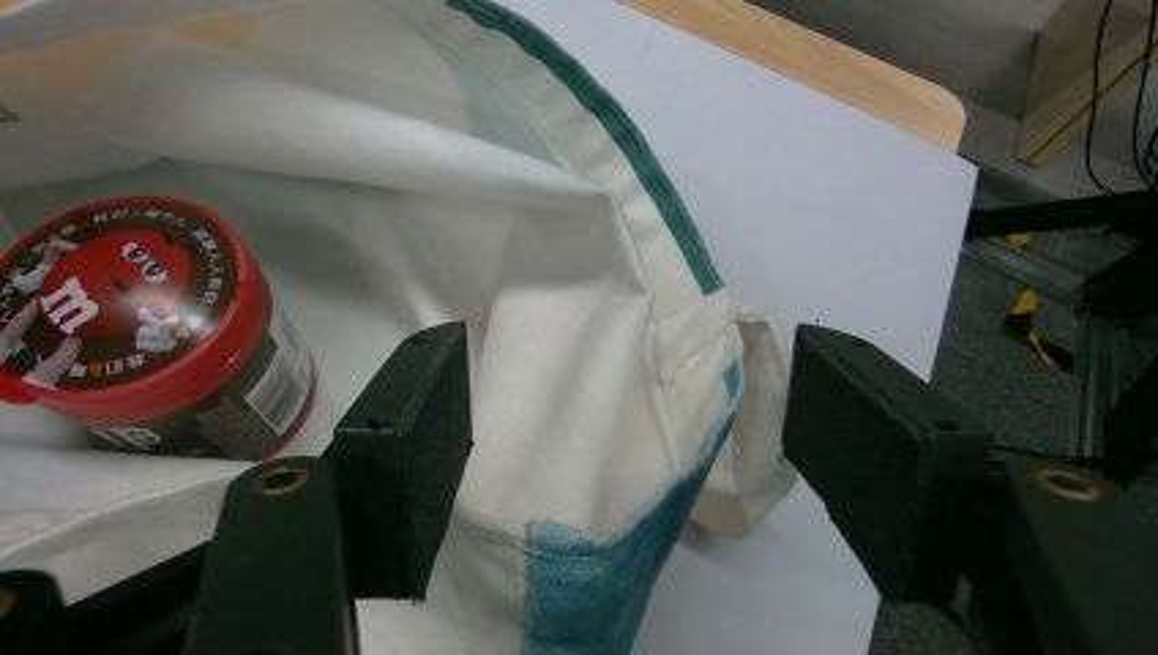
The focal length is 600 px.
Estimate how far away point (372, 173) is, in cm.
18.5
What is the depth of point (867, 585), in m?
0.22
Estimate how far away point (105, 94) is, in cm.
19.2
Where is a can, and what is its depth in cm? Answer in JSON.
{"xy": [151, 345], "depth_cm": 14.8}
